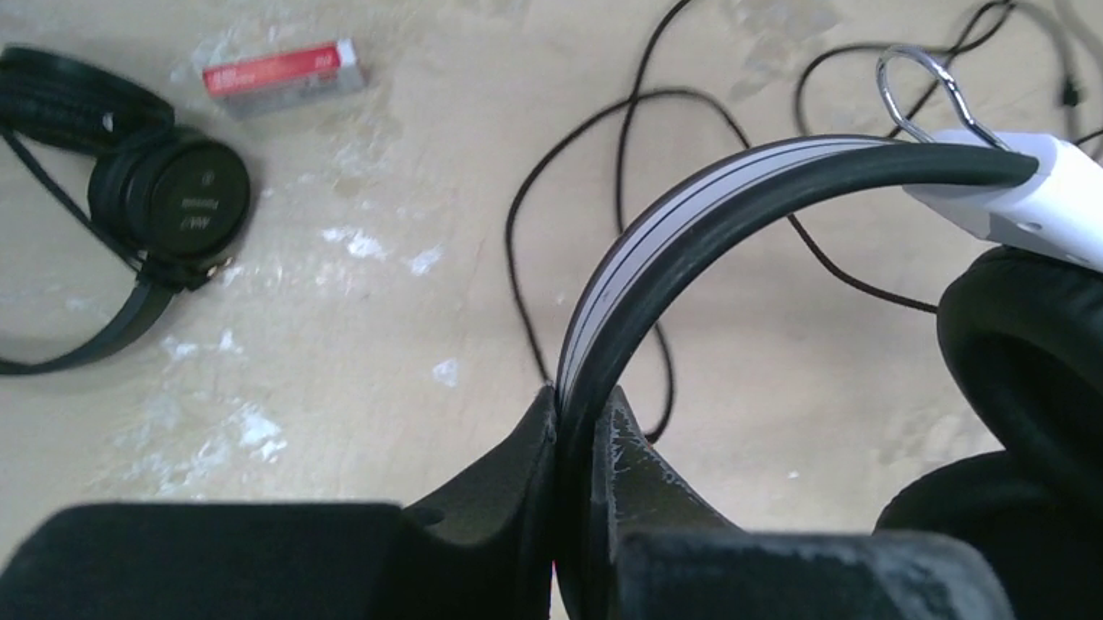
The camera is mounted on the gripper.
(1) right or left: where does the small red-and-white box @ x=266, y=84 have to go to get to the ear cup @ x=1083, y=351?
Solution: right
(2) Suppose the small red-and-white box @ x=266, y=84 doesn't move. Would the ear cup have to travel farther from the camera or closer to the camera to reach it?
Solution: farther
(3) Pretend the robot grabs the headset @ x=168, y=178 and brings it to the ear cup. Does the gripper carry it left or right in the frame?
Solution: right
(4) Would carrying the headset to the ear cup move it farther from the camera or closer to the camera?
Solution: closer
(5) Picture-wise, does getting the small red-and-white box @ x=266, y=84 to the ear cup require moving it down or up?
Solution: down
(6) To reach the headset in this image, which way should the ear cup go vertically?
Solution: up
